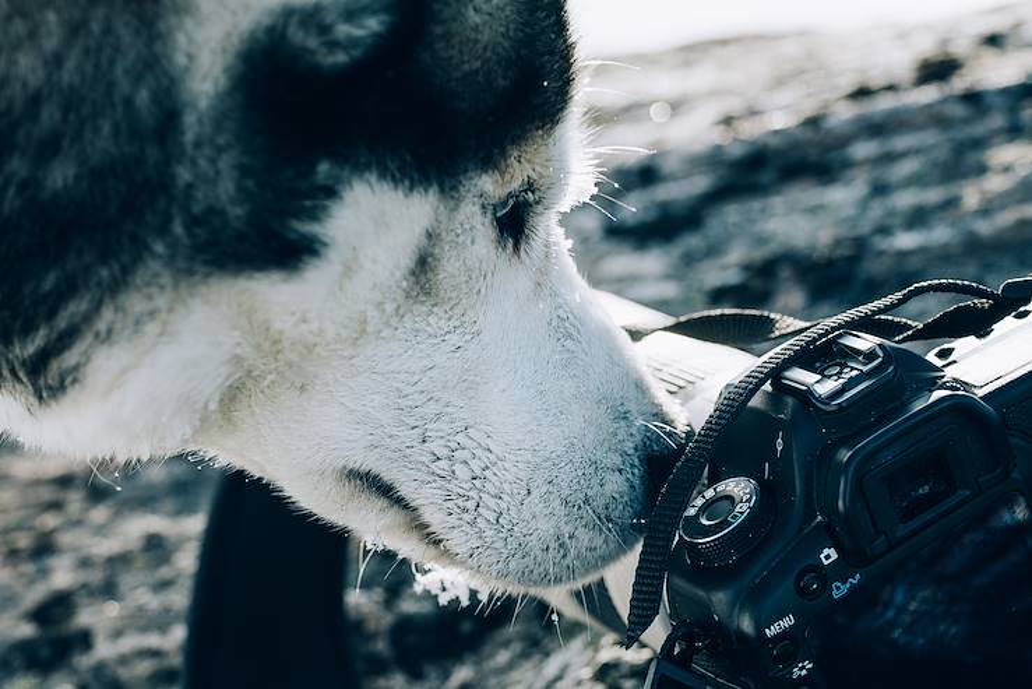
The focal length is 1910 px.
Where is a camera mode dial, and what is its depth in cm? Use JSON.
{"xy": [725, 523], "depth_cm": 41.7}
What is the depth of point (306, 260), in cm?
43.2
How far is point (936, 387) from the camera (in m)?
0.420
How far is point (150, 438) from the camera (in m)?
0.459
